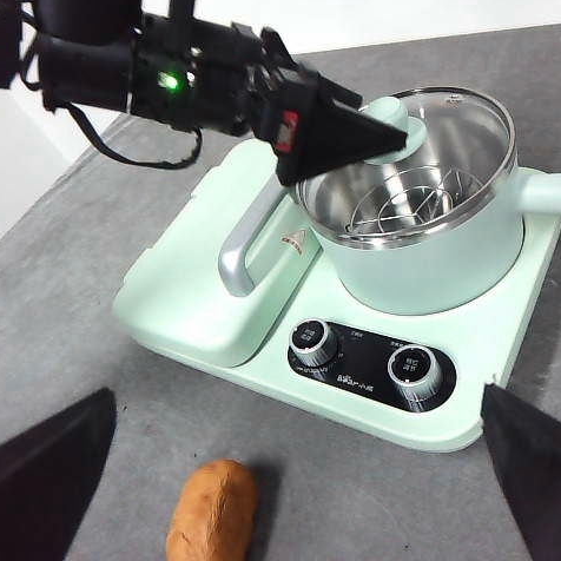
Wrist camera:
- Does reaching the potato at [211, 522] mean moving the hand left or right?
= left
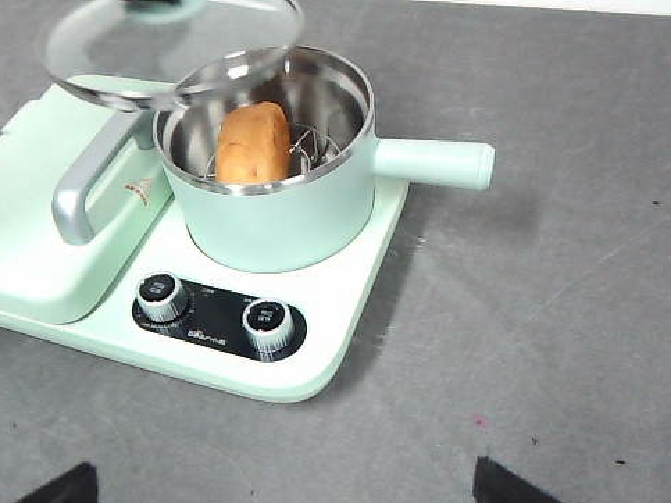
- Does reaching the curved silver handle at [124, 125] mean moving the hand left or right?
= left
